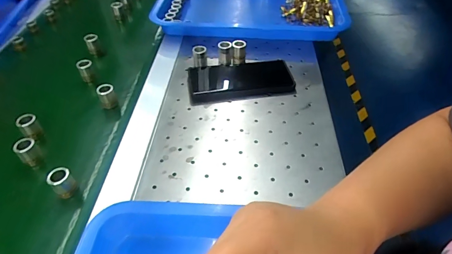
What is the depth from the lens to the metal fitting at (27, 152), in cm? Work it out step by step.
Opposite edges: (16, 141), (37, 165)
Actual span parallel to the image plane ≈ 4.1 cm
Apparent span = √((37 − 16)² + (165 − 141)²) = 32 px
Focal length ≈ 320 px
Depth = focal length × actual span ÷ apparent span = 320 × 4.1 ÷ 32 = 41.0 cm
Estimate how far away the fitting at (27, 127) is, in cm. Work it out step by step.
Opposite edges: (19, 116), (38, 139)
Actual span parallel to the image plane ≈ 4.1 cm
Apparent span = √((38 − 19)² + (139 − 116)²) = 30 px
Depth = focal length × actual span ÷ apparent span = 320 × 4.1 ÷ 30 = 43.7 cm
